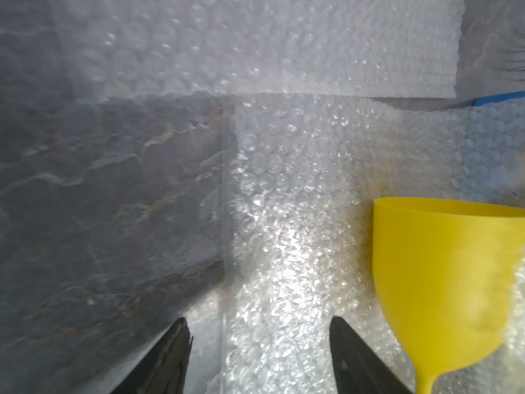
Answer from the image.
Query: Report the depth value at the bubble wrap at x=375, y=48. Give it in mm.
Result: 153 millimeters
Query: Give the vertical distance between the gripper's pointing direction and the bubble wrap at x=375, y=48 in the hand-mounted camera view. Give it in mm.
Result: 107 millimeters up
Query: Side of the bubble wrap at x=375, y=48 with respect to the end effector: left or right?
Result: right
